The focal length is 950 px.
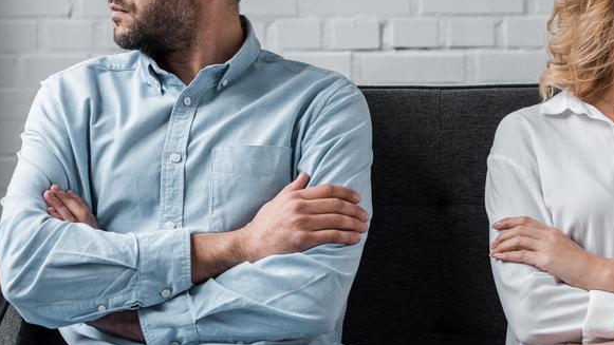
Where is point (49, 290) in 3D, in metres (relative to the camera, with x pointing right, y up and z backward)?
(-0.41, -0.19, -1.59)

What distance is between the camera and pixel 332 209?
1.60 metres

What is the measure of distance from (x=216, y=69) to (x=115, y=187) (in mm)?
279

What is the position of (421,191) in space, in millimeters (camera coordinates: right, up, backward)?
(234, -39, -1947)

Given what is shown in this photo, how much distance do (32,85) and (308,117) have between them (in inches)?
39.3

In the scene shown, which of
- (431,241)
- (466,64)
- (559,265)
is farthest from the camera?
(466,64)

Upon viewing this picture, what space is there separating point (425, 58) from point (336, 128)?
29.3 inches

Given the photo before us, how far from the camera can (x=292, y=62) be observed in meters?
1.87

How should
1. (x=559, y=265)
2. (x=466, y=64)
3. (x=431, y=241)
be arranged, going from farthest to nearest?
(x=466, y=64), (x=431, y=241), (x=559, y=265)

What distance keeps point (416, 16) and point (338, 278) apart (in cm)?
99

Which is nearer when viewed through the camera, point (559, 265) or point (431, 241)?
point (559, 265)

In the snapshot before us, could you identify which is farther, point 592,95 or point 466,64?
point 466,64

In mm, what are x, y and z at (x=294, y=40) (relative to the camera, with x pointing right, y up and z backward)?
(-32, 332, -2396)

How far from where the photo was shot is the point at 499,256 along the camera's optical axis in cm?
164

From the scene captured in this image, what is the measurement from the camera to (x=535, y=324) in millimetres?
1588

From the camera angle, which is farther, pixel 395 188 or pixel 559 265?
pixel 395 188

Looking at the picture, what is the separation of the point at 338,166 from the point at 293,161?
11cm

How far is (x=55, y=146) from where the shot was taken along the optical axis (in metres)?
1.73

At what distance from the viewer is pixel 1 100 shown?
2.46 m

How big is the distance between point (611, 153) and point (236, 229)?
70 cm

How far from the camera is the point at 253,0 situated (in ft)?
7.86

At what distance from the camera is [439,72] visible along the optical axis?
2.38 m

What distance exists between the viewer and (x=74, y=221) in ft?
5.53
